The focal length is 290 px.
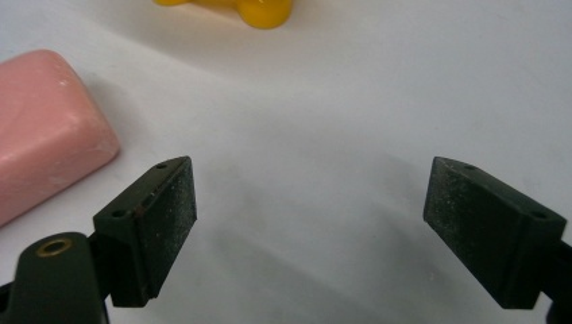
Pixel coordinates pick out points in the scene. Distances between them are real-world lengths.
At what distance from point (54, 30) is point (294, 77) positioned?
0.460ft

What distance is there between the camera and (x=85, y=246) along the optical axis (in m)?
0.058

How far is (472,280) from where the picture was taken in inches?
4.13

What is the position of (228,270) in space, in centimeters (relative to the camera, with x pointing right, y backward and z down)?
(-2.1, -10.7, 4.0)

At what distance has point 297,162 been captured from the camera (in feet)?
0.413

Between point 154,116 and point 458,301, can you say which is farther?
point 154,116

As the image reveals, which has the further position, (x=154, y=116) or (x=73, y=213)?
(x=154, y=116)

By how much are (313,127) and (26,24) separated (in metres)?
0.176

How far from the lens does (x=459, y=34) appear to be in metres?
0.159

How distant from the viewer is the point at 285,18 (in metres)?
0.161

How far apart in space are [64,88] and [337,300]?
0.128 metres

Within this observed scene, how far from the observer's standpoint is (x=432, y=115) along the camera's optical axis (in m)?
0.136

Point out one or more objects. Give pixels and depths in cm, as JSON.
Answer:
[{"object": "soap bar", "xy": [46, 127], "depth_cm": 10.3}]

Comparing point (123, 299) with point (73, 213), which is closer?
point (123, 299)

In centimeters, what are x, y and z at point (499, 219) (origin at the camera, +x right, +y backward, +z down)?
(5.0, -6.8, 1.3)

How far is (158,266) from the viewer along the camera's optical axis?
0.231 ft

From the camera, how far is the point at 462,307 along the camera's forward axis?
0.101 metres

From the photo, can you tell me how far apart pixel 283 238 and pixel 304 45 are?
10.2cm
